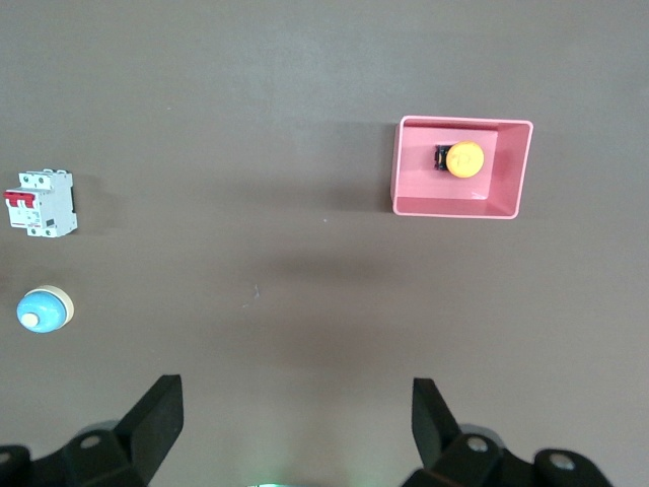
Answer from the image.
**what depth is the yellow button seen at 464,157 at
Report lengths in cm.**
41.5cm from the camera.

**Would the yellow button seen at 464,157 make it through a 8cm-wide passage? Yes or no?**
yes

